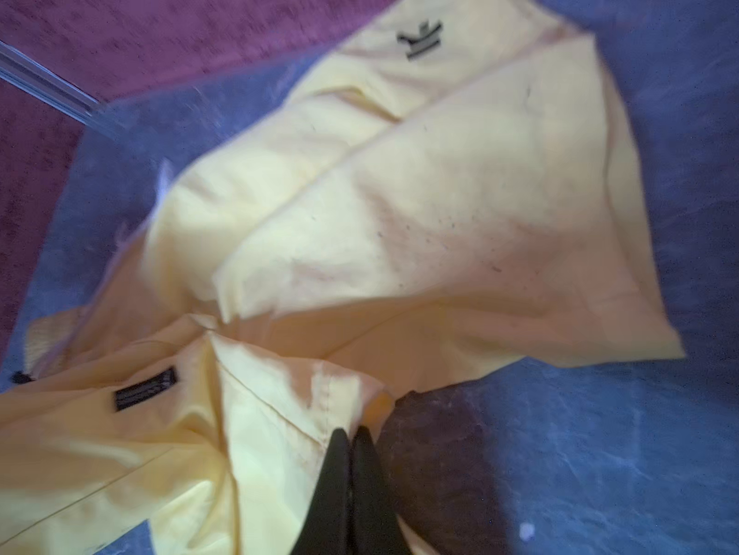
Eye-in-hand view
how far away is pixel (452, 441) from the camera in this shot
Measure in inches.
6.7 in.
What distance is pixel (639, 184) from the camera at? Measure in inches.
6.2 in.
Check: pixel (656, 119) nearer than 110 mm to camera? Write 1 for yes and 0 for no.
0
